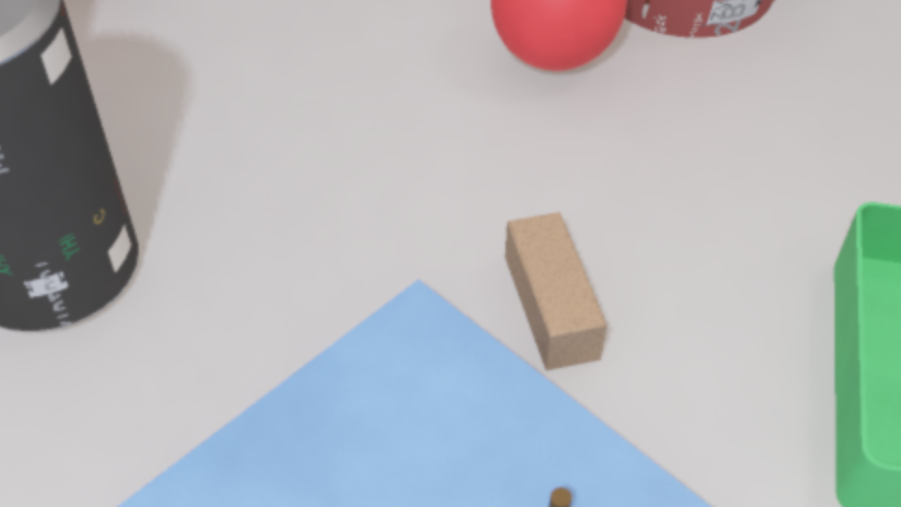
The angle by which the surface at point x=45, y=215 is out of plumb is 0°.
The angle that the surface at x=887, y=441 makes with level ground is 0°.
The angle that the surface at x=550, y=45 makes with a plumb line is 3°.
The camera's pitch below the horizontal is 49°.
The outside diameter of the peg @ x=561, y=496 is 0.7 cm.
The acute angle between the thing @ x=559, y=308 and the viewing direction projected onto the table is 14°.
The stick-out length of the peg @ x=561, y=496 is 1.5 cm.
